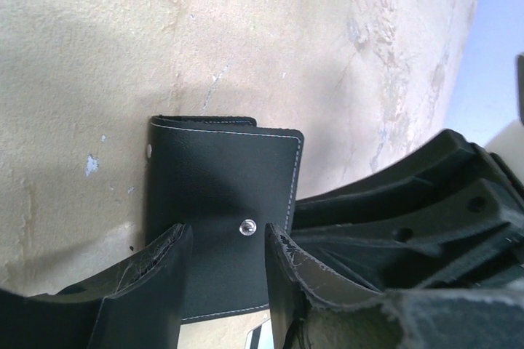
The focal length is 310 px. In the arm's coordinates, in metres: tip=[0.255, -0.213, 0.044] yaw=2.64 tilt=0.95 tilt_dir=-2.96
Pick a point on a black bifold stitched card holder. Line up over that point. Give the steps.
Black bifold stitched card holder: at (222, 167)
Going straight down, the gripper lands at: (210, 223)
Offset right in the picture: about 0.007 m
Offset up in the picture: about 0.028 m
Picture right, in the arm's axes = (cos(yaw), sin(yaw)) = (cos(2.64), sin(2.64)) = (-0.877, 0.481)
Picture up, in the arm's axes = (-sin(yaw), cos(yaw)) = (-0.481, -0.877)
Move = offset right * picture right + offset up * picture up = 0.007 * (-0.877, 0.481) + 0.028 * (-0.481, -0.877) = (-0.020, -0.021) m
Goal = tip + move = (0.255, -0.213) + (-0.020, -0.021) = (0.235, -0.234) m
Distance to move = sqrt((-0.020)^2 + (-0.021)^2) = 0.029 m
Already lined up (within 0.02 m)? 0.029 >= 0.02, so no
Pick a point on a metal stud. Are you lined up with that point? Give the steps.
Metal stud: at (248, 225)
Going straight down, the gripper lands at: (210, 223)
Offset right in the picture: about 0.019 m
Offset up in the picture: about -0.006 m
Picture right, in the arm's axes = (cos(yaw), sin(yaw)) = (cos(2.64), sin(2.64)) = (-0.877, 0.481)
Picture up, in the arm's axes = (-sin(yaw), cos(yaw)) = (-0.481, -0.877)
Move = offset right * picture right + offset up * picture up = 0.019 * (-0.877, 0.481) + (-0.006) * (-0.481, -0.877) = (-0.014, 0.014) m
Goal = tip + move = (0.255, -0.213) + (-0.014, 0.014) = (0.241, -0.199) m
Distance to move = sqrt((-0.014)^2 + 0.014^2) = 0.01980 m
Lined up (within 0.02 m)? 0.01980 < 0.02, so yes
